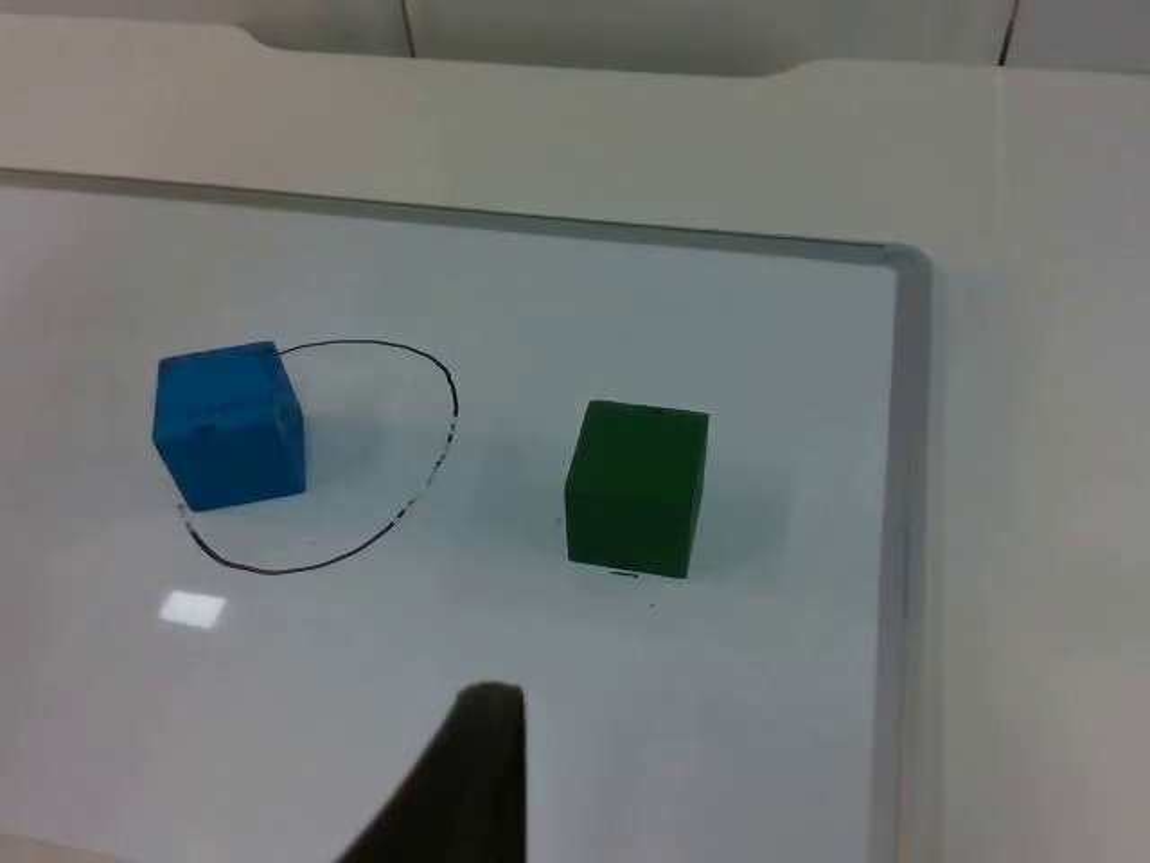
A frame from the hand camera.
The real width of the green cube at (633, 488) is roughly 51 mm.
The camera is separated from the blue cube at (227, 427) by 443 mm.
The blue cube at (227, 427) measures 64 mm across.
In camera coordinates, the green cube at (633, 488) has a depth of 408 mm.
